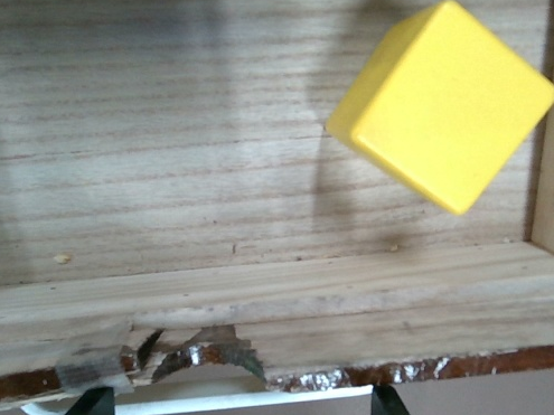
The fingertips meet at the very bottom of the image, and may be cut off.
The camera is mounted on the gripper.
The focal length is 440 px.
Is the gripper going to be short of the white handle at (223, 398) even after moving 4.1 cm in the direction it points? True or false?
False
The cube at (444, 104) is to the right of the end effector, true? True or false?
True
